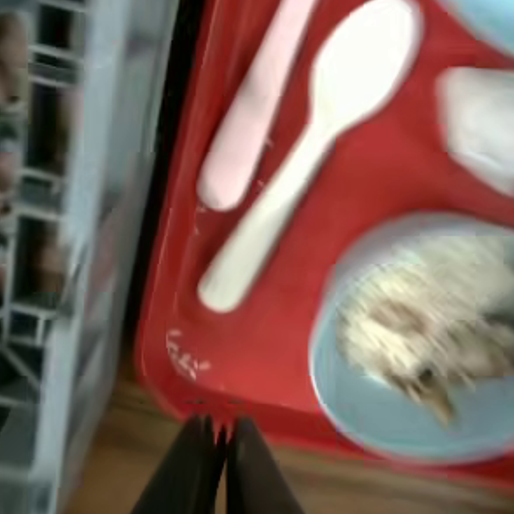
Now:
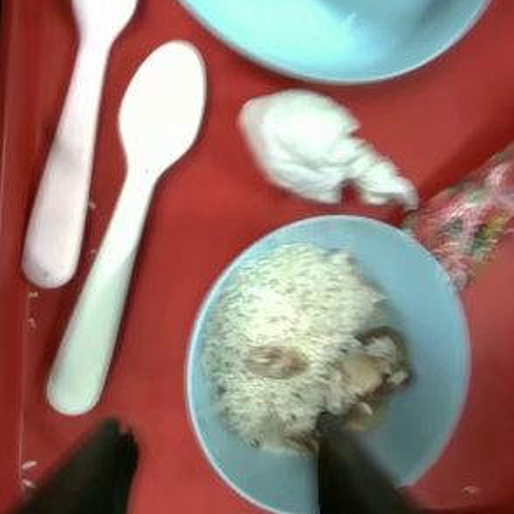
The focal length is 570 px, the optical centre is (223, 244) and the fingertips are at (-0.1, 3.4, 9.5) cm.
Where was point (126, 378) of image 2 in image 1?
[267, 292]
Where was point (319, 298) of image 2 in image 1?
[461, 273]
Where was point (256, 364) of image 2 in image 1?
[381, 313]
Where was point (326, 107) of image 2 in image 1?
out of view
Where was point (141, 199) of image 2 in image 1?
[314, 151]
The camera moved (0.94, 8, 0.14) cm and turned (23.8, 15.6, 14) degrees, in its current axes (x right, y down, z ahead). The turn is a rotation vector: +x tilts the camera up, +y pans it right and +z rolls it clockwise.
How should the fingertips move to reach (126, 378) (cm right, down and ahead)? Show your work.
Match in image 1: (267, 292)
Lens distortion: small
Without the rotation = (267, 292) rotated by (-23.8, -15.6, -14) degrees = (149, 563)
Parallax in y = 563 − 378 = 185 px
Pixels from centre = 563 − 244 = 319 px
Depth = (focal length × move down − pixels from centre × move ahead) / parallax = (570 × 8 − 319 × 0.14) / 185 = (4560 − 44.66) / 185 = 4515.34 / 185 = 24.4 cm
Right of the camera = (x − centre x) × depth / focal length = (126 − 223) × 24.4 / 570 = -4.2 cm
Down from the camera = (y − centre y) × depth / focal length = (378 − 244) × 24.4 / 570 = 5.7 cm
Offset = (right, down, depth) − fingertips = (-4.2, 5.7, 24.4) − (-0.1, 3.4, 9.5) = (-4.1, 2.3, 14.9) cm
Between the fingers? no
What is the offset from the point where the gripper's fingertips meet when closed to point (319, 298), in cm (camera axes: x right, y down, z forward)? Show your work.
Match in image 1: (461, 273)
Lens distortion: small
Without the rotation = (461, 273) rotated by (-23.8, -15.6, -14) degrees = (336, 473)
Parallax in y = 473 − 298 = 175 px
Pixels from centre = 473 − 244 = 229 px
Depth = (focal length × move down − pixels from centre × move ahead) / parallax = (570 × 8 − 229 × 0.14) / 175 = (4560 − 32.06) / 175 = 4527.94 / 175 = 25.9 cm
Right of the camera = (x − centre x) × depth / focal length = (319 − 223) × 25.9 / 570 = 4.4 cm
Down from the camera = (y − centre y) × depth / focal length = (298 − 244) × 25.9 / 570 = 2.5 cm
Offset = (right, down, depth) − fingertips = (4.4, 2.5, 25.9) − (-0.1, 3.4, 9.5) = (4.5, -0.9, 16.4) cm
Between the fingers? no
